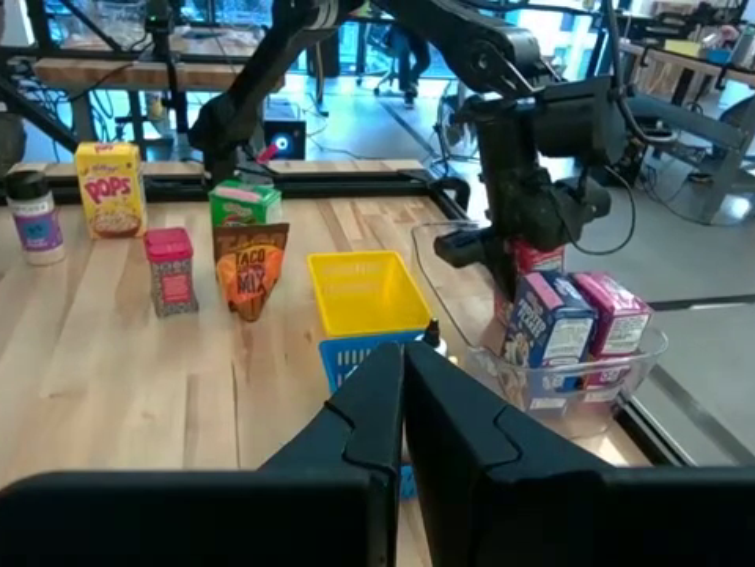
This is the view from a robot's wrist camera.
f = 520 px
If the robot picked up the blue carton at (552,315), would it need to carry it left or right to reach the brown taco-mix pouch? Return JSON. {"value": "left"}
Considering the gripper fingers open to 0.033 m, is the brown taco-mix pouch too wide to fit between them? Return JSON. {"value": true}
